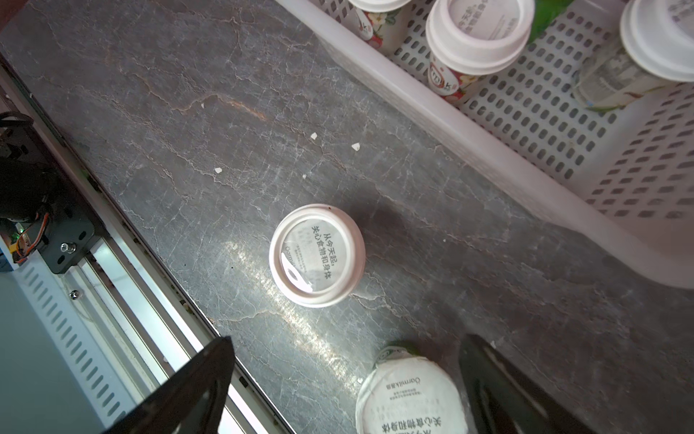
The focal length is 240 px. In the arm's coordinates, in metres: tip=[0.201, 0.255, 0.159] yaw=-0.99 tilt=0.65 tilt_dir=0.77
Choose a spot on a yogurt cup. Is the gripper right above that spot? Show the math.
Yogurt cup: at (316, 245)
Spot straight below the gripper: (365, 296)
Offset right in the picture ~ -0.033 m
Offset up in the picture ~ 0.043 m
Picture right, in the arm's axes = (cos(yaw), sin(yaw)) = (cos(-0.99), sin(-0.99)) = (0.549, -0.836)
Picture up, in the arm's axes = (-sin(yaw), cos(yaw)) = (0.836, 0.549)
Move = offset right * picture right + offset up * picture up = -0.033 * (0.549, -0.836) + 0.043 * (0.836, 0.549) = (0.018, 0.051) m
Target = tip + move = (0.201, 0.255) + (0.018, 0.051) = (0.219, 0.306) m
Length of the move = sqrt(0.018**2 + 0.051**2) = 0.054 m
Lined up (within 0.02 m)? 0.054 >= 0.02, so no
